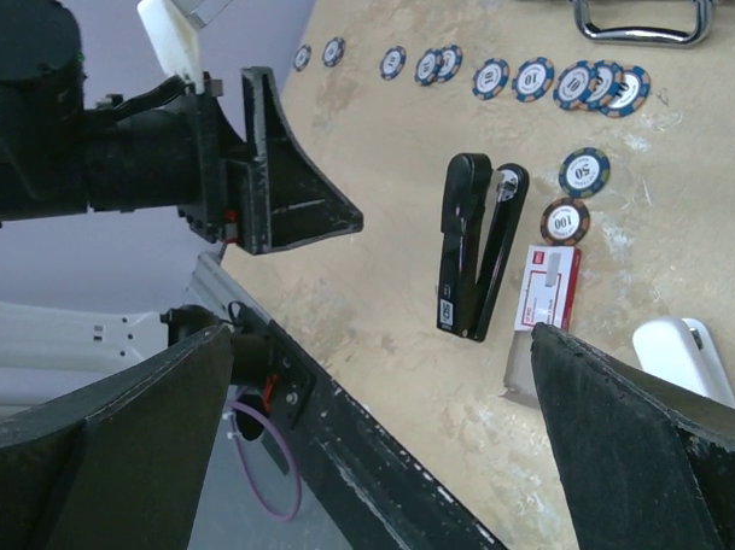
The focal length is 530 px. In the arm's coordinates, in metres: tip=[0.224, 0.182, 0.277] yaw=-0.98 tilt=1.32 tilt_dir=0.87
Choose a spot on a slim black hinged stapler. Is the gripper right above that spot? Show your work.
Slim black hinged stapler: pixel (484, 191)
Spot straight below the gripper: (694, 421)
Error right in the picture ≈ -0.096 m
Error up in the picture ≈ 0.175 m
Picture right, in the arm's axes = (cos(yaw), sin(yaw)) = (cos(-0.98), sin(-0.98)) = (0.557, -0.830)
Picture up, in the arm's axes = (-sin(yaw), cos(yaw)) = (0.830, 0.557)
Move = error right × picture right + error up × picture up = -0.096 × (0.557, -0.830) + 0.175 × (0.830, 0.557) = (0.092, 0.177) m
New position = tip + move = (0.224, 0.182) + (0.092, 0.177) = (0.316, 0.359) m
Distance to move = √(0.092² + 0.177²) = 0.199 m
Lined up (within 0.02 m)? 0.199 ≥ 0.02, so no
